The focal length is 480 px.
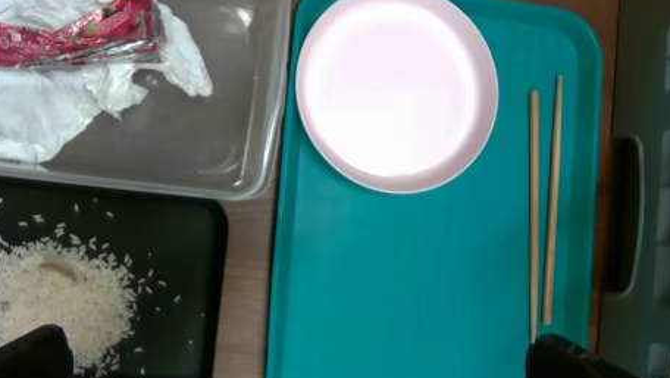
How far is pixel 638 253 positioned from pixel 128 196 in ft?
1.515

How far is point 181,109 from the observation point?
0.402m

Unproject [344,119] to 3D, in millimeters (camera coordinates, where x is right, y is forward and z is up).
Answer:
(8, 434, 62)

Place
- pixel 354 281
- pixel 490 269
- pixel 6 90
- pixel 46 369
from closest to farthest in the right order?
1. pixel 46 369
2. pixel 6 90
3. pixel 354 281
4. pixel 490 269

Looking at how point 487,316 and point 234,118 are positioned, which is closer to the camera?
point 234,118

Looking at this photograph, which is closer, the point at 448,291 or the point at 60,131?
the point at 60,131

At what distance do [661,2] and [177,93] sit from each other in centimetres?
45.2

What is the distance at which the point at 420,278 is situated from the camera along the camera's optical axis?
0.449 m

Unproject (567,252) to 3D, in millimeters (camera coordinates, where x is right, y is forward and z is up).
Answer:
(227, 483, -62)

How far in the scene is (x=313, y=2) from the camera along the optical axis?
42.9 cm

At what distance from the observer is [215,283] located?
40.6 centimetres

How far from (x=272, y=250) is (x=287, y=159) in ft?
0.267

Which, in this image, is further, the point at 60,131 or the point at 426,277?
the point at 426,277

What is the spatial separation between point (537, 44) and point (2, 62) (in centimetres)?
47.0

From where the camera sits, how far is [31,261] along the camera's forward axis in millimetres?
372

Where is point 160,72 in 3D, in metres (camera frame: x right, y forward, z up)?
(-0.148, 0.393, 0.098)

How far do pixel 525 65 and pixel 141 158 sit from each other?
37.2 centimetres

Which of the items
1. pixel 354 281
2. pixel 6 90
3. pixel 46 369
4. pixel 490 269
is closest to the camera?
pixel 46 369

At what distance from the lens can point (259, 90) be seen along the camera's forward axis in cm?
41.6

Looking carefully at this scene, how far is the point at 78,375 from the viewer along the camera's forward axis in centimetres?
37.9

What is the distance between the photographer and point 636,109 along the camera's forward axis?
18.68 inches

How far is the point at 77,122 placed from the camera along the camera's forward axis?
0.373 meters

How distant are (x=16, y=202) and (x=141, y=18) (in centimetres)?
18.1
